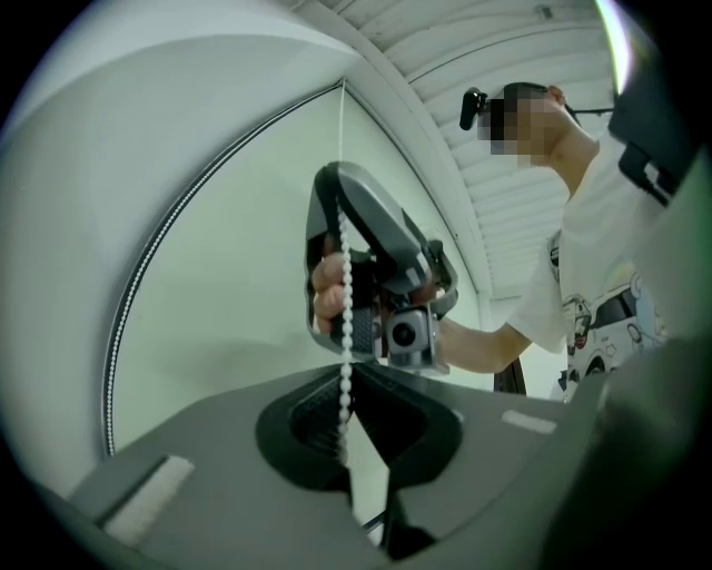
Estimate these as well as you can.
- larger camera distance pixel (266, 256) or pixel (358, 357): Pixel (266, 256)
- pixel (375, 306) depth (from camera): 14.2 centimeters
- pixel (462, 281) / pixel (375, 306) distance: 179.0 centimeters
